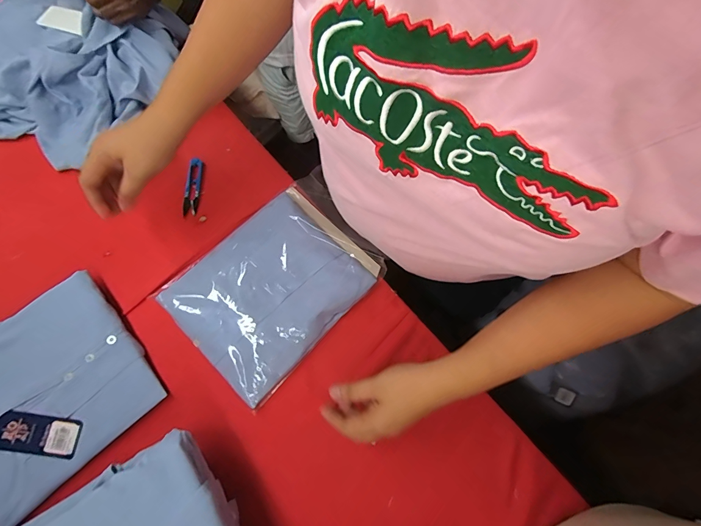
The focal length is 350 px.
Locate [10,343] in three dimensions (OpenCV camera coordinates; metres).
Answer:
(-0.433, 0.102, 0.449)

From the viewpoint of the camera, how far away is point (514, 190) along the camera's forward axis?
21.4 cm

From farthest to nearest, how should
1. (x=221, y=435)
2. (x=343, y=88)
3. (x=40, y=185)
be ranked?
(x=40, y=185)
(x=221, y=435)
(x=343, y=88)

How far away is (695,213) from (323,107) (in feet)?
0.750

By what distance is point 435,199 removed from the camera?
258mm

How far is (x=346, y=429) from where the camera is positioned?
426 millimetres

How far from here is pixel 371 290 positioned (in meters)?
0.535

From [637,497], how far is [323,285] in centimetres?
78.1

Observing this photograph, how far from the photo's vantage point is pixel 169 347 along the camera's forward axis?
1.578ft

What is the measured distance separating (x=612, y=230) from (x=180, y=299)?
48.1 centimetres

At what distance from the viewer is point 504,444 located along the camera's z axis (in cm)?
47.9

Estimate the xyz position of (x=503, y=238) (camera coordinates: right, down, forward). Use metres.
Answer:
(0.107, -0.017, 0.247)

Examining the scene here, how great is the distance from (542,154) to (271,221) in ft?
1.326

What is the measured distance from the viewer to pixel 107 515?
0.319 meters

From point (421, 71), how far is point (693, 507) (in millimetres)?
854

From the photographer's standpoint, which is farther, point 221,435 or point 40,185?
point 40,185

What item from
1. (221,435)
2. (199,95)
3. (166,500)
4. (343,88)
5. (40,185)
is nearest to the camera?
(343,88)

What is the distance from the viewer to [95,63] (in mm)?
555

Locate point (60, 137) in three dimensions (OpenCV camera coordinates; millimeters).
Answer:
(-464, -201, 564)

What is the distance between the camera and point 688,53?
133 millimetres

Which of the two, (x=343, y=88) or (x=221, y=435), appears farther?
(x=221, y=435)

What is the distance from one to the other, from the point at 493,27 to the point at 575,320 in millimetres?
279

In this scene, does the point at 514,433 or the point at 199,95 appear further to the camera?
the point at 514,433
